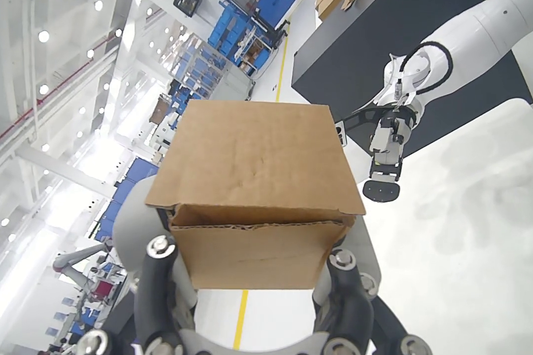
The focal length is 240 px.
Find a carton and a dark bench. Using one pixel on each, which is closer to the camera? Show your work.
Carton: pixel (253, 173), depth: about 10.3 cm
Dark bench: pixel (390, 31), depth: about 88.7 cm
Comparison: 10.3 < 88.7
Answer: carton
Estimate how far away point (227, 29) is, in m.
5.991
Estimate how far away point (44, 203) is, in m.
6.613
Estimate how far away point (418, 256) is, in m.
0.540
